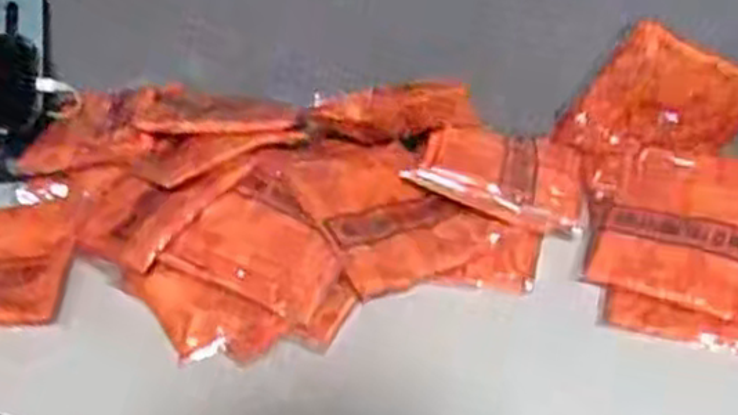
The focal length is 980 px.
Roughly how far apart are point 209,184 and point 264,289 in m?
0.090

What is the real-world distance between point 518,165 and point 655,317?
162 mm

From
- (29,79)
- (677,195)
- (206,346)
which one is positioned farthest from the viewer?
(29,79)

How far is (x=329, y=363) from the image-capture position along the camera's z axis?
2.176ft

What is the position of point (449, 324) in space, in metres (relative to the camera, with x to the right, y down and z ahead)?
(0.056, 0.081, 0.687)

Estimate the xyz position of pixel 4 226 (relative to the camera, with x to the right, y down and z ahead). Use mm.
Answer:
(-270, 14, 713)

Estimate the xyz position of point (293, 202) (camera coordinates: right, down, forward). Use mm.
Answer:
(-54, -3, 704)

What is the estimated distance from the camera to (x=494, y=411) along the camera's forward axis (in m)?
0.670

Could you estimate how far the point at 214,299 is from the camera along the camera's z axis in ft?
2.162

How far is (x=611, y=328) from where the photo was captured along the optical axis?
685 millimetres

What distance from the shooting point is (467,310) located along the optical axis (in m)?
0.693

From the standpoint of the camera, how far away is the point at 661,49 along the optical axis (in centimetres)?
75.9

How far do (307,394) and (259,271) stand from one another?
0.292ft

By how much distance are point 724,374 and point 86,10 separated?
1.859 feet

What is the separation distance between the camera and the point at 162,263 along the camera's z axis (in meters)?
0.664

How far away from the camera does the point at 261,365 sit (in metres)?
0.651

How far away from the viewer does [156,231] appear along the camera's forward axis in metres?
0.671

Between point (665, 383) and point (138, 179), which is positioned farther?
point (138, 179)

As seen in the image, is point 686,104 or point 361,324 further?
point 686,104

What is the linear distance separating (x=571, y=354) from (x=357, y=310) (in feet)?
0.490

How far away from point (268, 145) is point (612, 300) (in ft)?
0.895

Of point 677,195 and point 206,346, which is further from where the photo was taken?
point 677,195

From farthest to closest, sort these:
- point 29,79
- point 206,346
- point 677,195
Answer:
point 29,79 > point 677,195 > point 206,346
